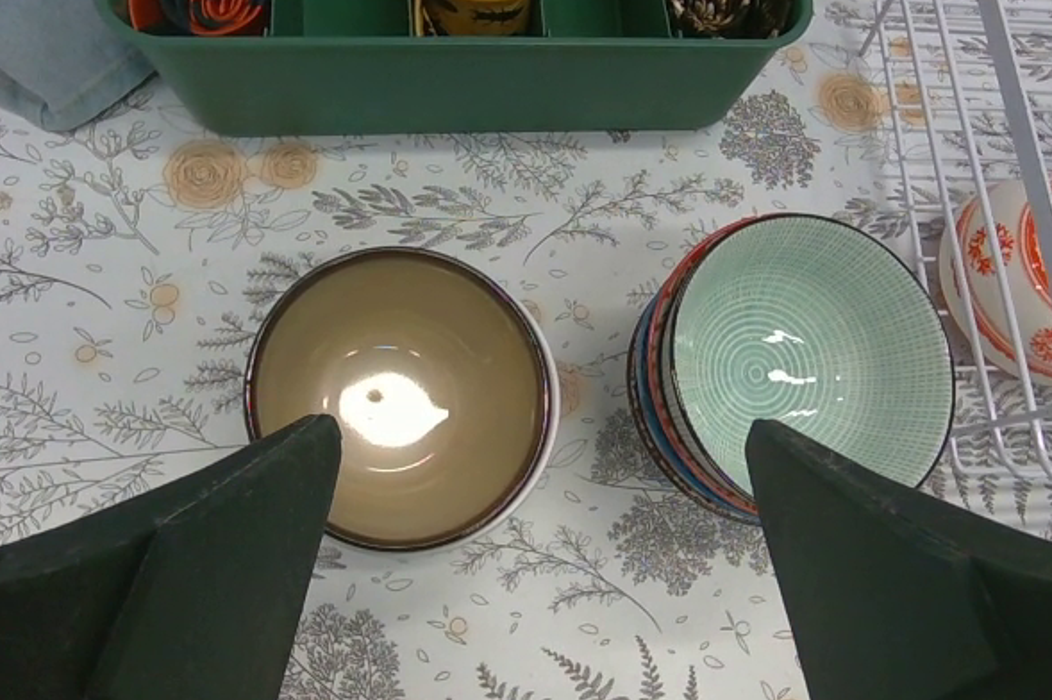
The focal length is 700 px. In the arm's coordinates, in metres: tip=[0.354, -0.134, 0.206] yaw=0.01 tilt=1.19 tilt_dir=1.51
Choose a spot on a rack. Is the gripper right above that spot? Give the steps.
Rack: at (1004, 49)
Spot straight below the gripper: (493, 495)
Error right in the picture ≈ 0.199 m
Error up in the picture ≈ 0.176 m
Picture right, in the arm's axes = (cos(yaw), sin(yaw)) = (cos(0.01), sin(0.01)) = (1.000, 0.010)
Picture up, in the arm's axes = (-sin(yaw), cos(yaw)) = (-0.010, 1.000)
Move = error right × picture right + error up × picture up = 0.199 × (1.000, 0.010) + 0.176 × (-0.010, 1.000) = (0.197, 0.178) m
New position = tip + move = (0.354, -0.134) + (0.197, 0.178) = (0.551, 0.044) m
Distance to move = √(0.197² + 0.178²) = 0.266 m
Lined up (within 0.02 m)? 0.266 ≥ 0.02, so no
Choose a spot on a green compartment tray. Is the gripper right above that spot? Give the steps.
Green compartment tray: at (338, 66)
Spot straight below the gripper: (493, 495)
Error right in the picture ≈ -0.072 m
Error up in the picture ≈ 0.177 m
Picture right, in the arm's axes = (cos(yaw), sin(yaw)) = (cos(0.01), sin(0.01)) = (1.000, 0.010)
Picture up, in the arm's axes = (-sin(yaw), cos(yaw)) = (-0.010, 1.000)
Move = error right × picture right + error up × picture up = -0.072 × (1.000, 0.010) + 0.177 × (-0.010, 1.000) = (-0.074, 0.176) m
New position = tip + move = (0.354, -0.134) + (-0.074, 0.176) = (0.280, 0.042) m
Distance to move = √((-0.074)² + 0.176²) = 0.191 m
Lined up (within 0.02 m)? 0.191 ≥ 0.02, so no
